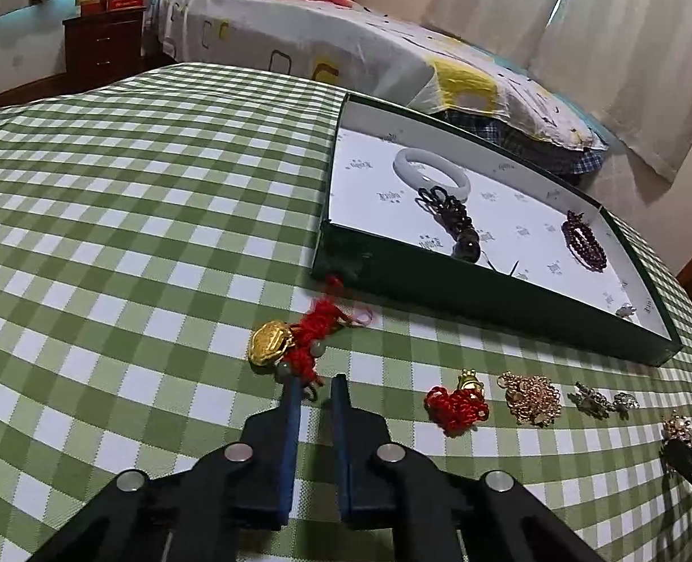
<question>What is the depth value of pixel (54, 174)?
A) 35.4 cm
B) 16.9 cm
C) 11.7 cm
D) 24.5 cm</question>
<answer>B) 16.9 cm</answer>
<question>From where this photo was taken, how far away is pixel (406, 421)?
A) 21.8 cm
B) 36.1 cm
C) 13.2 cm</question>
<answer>C) 13.2 cm</answer>
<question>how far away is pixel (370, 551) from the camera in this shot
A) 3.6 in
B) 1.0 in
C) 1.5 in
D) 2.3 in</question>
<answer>A) 3.6 in</answer>
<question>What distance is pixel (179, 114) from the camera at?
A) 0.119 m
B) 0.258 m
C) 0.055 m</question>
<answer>B) 0.258 m</answer>
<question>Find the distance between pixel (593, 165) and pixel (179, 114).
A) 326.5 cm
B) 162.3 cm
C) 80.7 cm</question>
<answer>B) 162.3 cm</answer>
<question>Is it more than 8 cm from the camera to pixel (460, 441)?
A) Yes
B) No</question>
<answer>A) Yes</answer>
